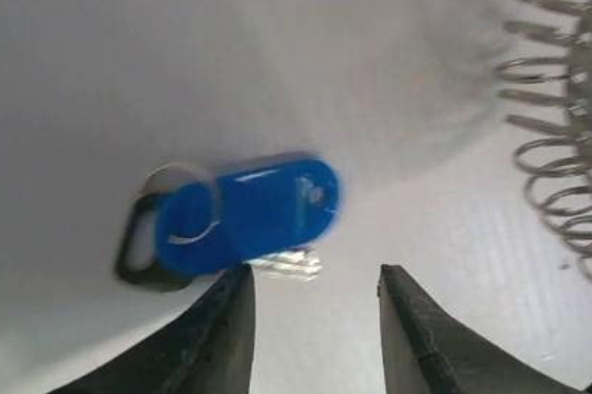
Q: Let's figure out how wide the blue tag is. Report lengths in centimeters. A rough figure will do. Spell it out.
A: Two centimetres.
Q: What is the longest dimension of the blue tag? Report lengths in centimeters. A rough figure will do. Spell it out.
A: Five centimetres.
